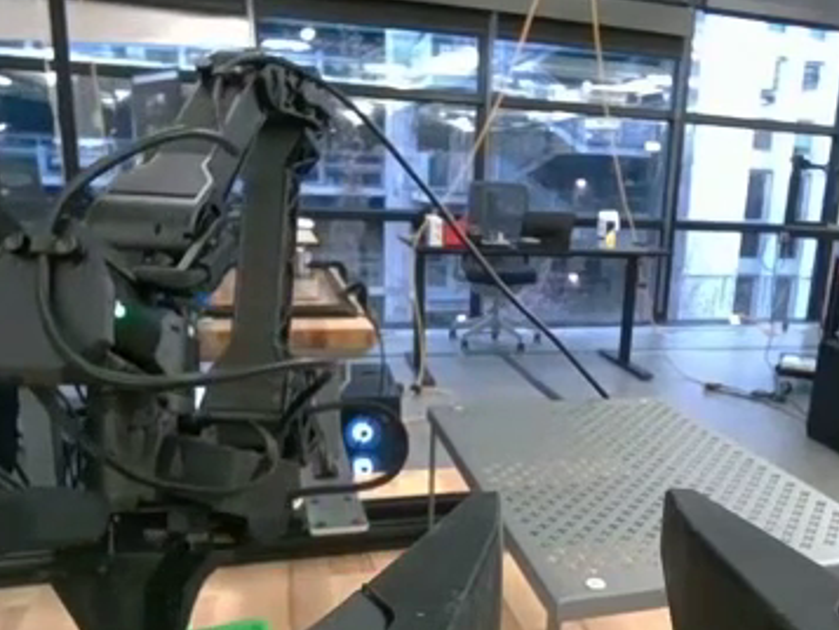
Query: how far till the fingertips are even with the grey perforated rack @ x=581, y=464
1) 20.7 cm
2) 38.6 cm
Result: 2) 38.6 cm
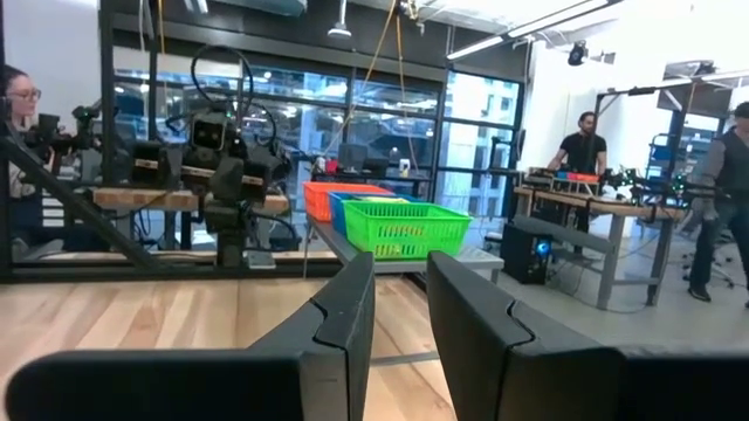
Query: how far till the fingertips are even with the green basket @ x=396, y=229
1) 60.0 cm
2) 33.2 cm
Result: 2) 33.2 cm
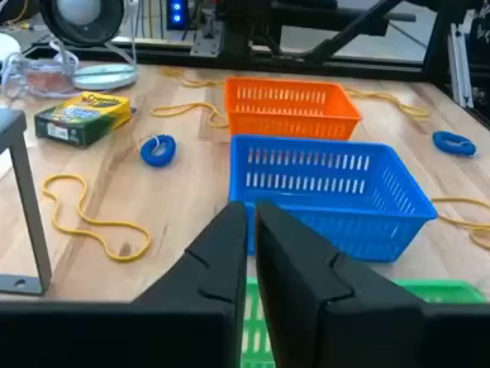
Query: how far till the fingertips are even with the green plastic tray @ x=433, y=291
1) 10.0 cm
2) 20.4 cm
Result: 1) 10.0 cm
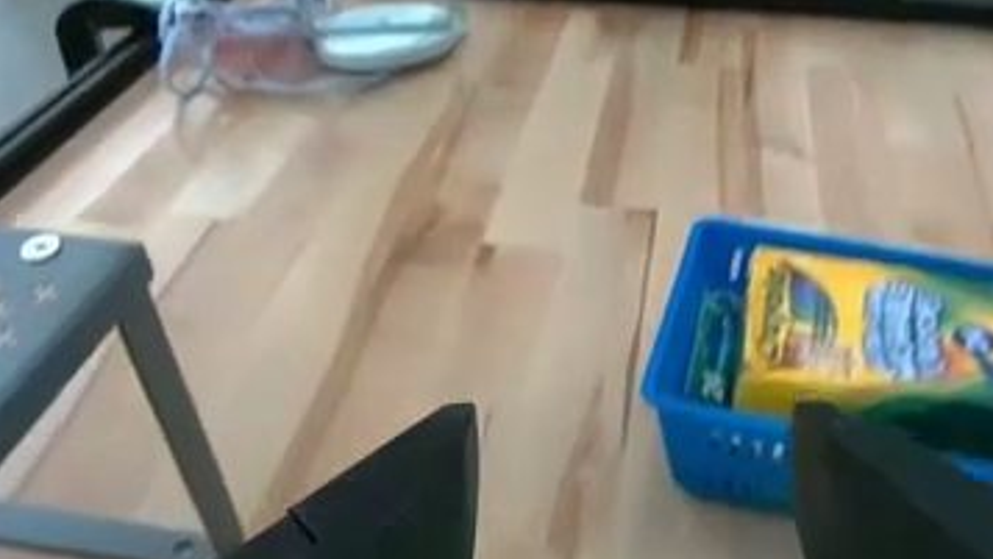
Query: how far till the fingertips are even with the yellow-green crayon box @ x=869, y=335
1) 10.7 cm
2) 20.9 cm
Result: 2) 20.9 cm
